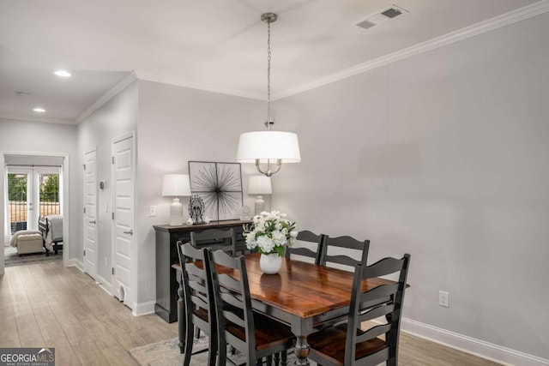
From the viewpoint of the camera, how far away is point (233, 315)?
206cm

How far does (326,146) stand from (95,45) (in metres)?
2.58

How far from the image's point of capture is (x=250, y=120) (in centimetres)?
494

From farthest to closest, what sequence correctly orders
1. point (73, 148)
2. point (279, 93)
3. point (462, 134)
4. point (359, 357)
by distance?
point (73, 148)
point (279, 93)
point (462, 134)
point (359, 357)

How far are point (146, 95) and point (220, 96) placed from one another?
973 mm

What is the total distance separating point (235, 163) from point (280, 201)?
2.65 feet

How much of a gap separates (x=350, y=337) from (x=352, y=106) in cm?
273

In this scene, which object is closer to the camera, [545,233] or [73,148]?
[545,233]

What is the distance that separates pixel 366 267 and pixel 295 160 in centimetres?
104

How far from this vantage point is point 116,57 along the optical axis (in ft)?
11.5

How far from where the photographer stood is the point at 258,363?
2406mm

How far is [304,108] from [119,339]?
3.26 metres

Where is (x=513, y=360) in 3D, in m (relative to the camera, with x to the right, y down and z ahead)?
(1.79, 1.33, 2.69)

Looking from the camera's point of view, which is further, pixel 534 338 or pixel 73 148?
pixel 73 148

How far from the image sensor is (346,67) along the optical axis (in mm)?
3861

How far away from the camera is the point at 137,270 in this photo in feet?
12.9

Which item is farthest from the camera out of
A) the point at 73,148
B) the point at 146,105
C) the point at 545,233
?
the point at 73,148

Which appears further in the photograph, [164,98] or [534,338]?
[164,98]

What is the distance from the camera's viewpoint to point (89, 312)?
4.03 m

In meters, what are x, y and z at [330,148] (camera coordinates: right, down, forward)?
(0.66, -0.40, 4.21)

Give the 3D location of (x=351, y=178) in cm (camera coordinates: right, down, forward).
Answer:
(84, -5, 396)

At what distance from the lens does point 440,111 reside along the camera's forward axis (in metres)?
3.17

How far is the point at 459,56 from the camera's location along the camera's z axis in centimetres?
305
